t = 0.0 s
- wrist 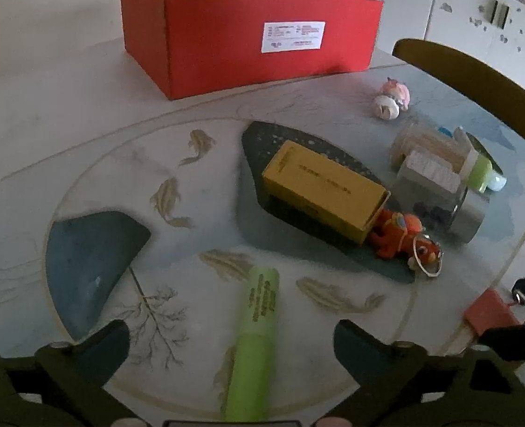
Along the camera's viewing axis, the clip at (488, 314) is 17.1 centimeters out.
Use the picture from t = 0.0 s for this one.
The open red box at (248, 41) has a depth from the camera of 32.1 centimeters.
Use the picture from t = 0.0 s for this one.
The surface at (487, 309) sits 17.2 centimeters from the camera.
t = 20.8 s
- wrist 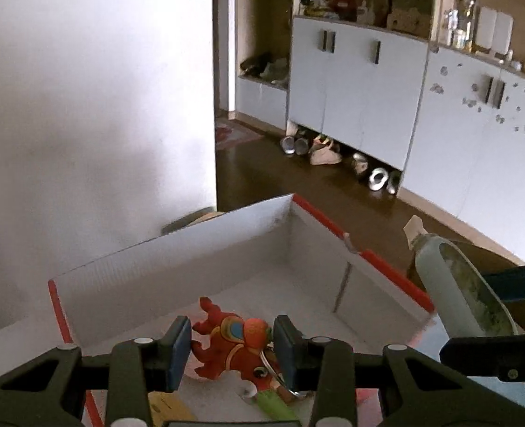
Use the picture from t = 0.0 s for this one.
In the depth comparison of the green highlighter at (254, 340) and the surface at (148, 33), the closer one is the green highlighter at (254, 340).
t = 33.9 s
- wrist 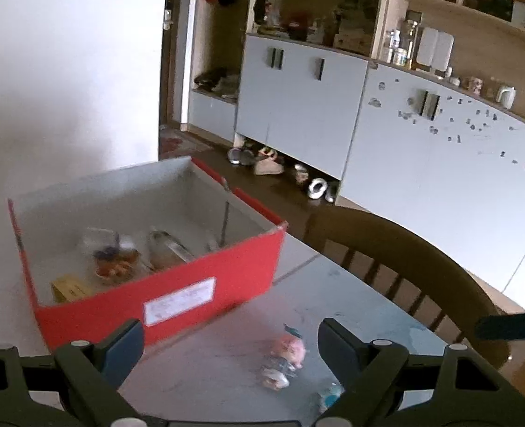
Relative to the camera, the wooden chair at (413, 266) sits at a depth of 56.9 centimeters.
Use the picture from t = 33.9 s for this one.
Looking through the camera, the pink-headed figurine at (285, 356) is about 33.5 centimeters away.
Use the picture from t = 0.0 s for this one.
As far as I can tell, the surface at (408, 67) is 48.9 centimeters from the camera.
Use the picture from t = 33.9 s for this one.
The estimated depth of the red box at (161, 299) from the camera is 31.2 centimeters.
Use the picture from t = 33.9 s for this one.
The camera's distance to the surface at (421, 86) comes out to 165.2 centimeters.
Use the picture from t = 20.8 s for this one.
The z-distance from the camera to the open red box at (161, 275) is 34.3 centimeters.
